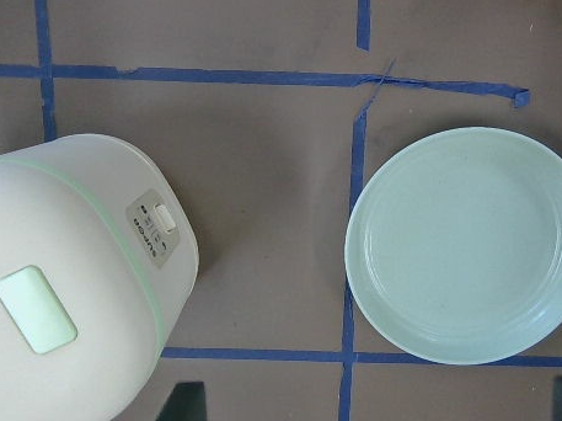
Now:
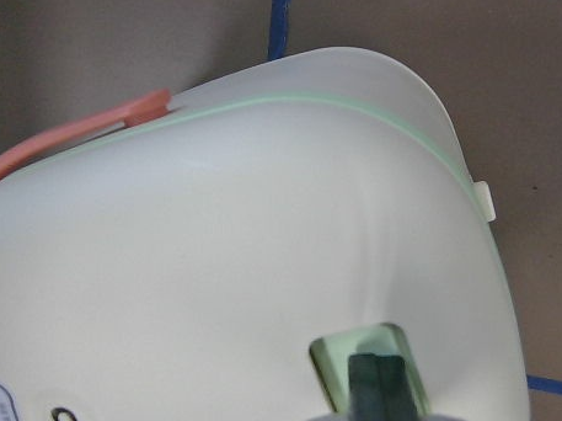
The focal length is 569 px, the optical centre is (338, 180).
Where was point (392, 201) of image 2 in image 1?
[32, 204]
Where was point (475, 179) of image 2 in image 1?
[202, 211]
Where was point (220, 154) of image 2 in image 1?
out of view
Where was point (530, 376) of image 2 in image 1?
[276, 350]
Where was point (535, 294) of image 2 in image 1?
[263, 287]
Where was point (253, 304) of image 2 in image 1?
out of view
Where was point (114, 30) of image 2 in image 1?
out of view
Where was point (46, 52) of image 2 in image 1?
out of view
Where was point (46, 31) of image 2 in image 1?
out of view
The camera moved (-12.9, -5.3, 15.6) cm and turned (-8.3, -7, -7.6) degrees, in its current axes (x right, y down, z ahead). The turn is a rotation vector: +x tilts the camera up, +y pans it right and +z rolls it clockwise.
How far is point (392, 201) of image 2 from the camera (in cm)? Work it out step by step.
Match in image 1: (32, 204)
Lens distortion: small
Corrected for the turn = (32, 204) rotated by (8.3, 7, 7.6) degrees = (119, 88)
Shift in x = 119 − 392 = -273 px
Pixels from centre = 119 − 338 = -219 px
Depth = (focal length × move right − pixels from centre × move ahead) / shift = (569 × (-12.9) − (-219) × 15.6) / (-273) = (-7340.1 − (-3416.4)) / (-273) = -3923.7 / (-273) = 14.4 cm
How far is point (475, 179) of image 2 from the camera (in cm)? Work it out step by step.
Match in image 1: (202, 211)
Lens distortion: small
Corrected for the turn = (202, 211) rotated by (8.3, 7, 7.6) degrees = (276, 115)
Shift in x = 276 − 475 = -199 px
Pixels from centre = 276 − 338 = -62 px
Depth = (focal length × move right − pixels from centre × move ahead) / shift = (569 × (-12.9) − (-62) × 15.6) / (-199) = (-7340.1 − (-967.2)) / (-199) = -6372.9 / (-199) = 32.0 cm
